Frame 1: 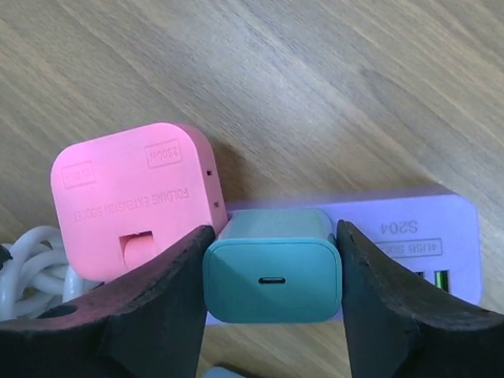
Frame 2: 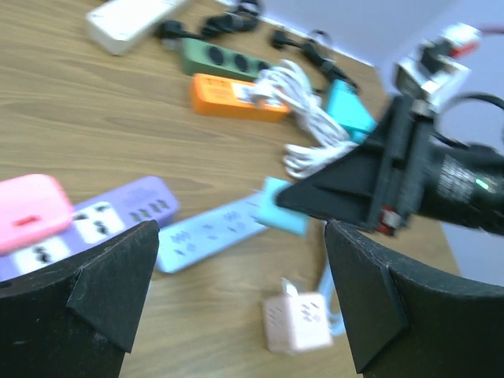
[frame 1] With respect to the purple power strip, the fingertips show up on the left side of the frame.
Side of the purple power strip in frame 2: left.
